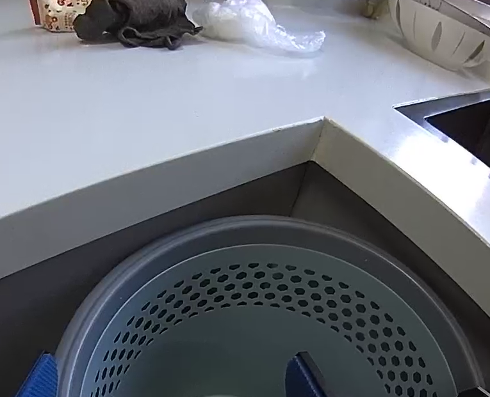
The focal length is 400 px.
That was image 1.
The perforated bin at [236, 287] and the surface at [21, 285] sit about 16.8 cm from each other.
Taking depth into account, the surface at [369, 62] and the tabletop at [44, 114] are 37.1 cm apart.
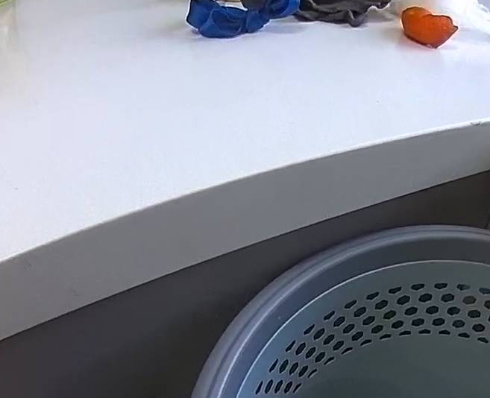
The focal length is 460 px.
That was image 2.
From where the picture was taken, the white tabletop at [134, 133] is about 20.4 cm away.
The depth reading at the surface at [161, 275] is 18.4 cm.
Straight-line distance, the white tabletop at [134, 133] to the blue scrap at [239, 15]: 14.2 cm.
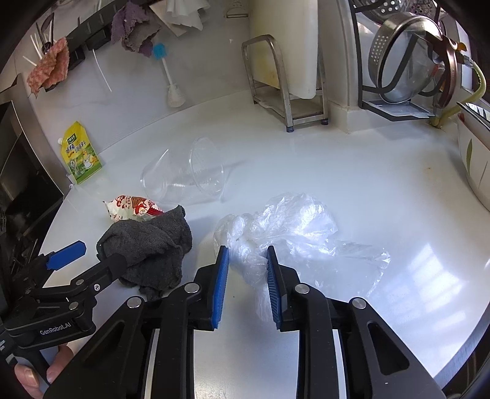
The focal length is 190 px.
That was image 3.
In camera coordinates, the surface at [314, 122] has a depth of 30.0 cm.
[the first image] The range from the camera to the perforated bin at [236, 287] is 30.1 cm.
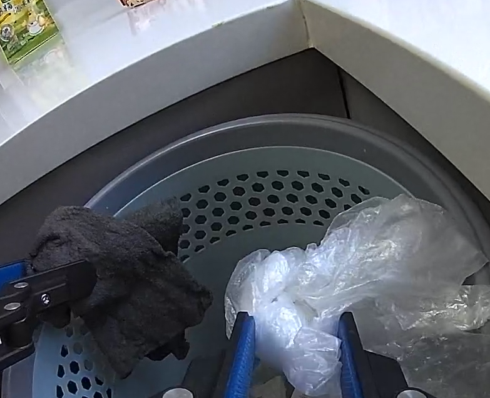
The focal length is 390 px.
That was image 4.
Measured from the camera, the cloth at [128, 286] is 20.0 cm away.
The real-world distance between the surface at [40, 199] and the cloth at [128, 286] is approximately 11.4 cm.
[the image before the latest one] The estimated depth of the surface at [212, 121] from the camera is 40.4 cm.
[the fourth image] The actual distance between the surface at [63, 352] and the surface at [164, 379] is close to 10.5 cm.
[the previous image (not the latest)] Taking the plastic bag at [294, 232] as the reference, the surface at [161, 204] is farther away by 11.4 cm.
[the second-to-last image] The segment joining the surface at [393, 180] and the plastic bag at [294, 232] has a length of 16.3 cm.
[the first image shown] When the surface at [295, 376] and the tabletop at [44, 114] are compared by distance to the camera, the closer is the surface at [295, 376].
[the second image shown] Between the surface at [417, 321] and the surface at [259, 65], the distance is 19.0 cm.
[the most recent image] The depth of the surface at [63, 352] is 22.6 cm.
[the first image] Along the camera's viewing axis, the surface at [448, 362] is 23.2 cm out.
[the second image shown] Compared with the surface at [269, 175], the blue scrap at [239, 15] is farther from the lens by 12.2 cm.
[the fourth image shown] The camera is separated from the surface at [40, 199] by 25.6 cm.
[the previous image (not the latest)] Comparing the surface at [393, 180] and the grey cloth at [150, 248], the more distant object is the surface at [393, 180].
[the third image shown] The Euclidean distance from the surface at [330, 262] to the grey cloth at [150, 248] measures 14.9 cm.
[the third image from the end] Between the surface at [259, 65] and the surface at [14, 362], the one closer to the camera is the surface at [14, 362].
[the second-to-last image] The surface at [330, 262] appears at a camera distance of 13.3 cm.
